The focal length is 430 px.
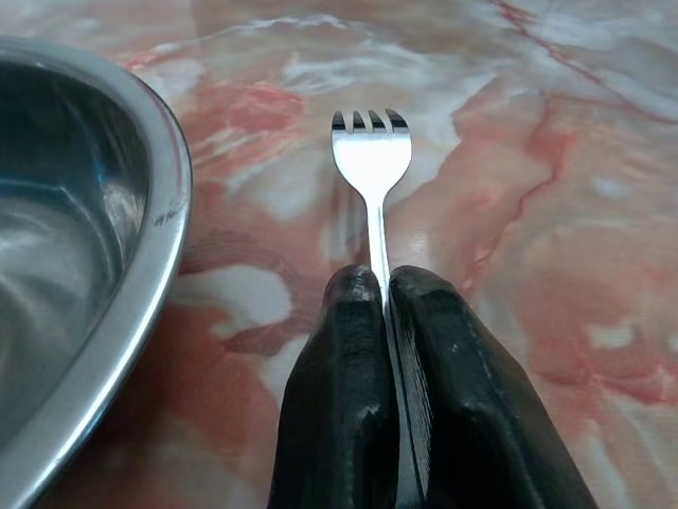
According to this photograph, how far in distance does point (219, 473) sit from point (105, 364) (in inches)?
1.79

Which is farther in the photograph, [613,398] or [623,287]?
[623,287]

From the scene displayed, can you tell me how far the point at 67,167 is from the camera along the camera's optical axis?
0.443 ft

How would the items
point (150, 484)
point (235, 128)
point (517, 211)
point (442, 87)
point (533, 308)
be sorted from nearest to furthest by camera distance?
point (150, 484) < point (533, 308) < point (517, 211) < point (235, 128) < point (442, 87)

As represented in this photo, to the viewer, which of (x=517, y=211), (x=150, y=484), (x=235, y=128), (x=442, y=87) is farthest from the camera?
(x=442, y=87)

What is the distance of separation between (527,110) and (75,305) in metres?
0.203

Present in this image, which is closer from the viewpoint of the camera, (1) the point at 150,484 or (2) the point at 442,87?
(1) the point at 150,484

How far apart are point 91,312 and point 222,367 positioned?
0.043m

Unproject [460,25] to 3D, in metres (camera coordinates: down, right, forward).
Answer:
(-0.145, 0.080, 0.275)

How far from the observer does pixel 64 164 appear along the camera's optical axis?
13.5 cm

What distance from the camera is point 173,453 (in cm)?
9.7

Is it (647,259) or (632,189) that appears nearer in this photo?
(647,259)

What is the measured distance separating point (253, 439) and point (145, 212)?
57mm

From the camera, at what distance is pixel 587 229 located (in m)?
0.149

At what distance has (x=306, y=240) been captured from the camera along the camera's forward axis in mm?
142

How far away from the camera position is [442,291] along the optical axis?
0.260 feet

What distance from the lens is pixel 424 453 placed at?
0.071m

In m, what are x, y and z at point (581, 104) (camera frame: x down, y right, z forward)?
(-0.072, 0.121, 0.210)

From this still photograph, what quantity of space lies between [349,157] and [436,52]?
0.144 m

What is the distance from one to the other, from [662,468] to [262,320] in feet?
0.338

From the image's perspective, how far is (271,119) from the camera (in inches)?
7.57

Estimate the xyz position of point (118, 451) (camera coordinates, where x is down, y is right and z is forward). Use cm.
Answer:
(4.6, -5.0, 9.7)

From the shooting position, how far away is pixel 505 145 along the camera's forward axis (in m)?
0.183
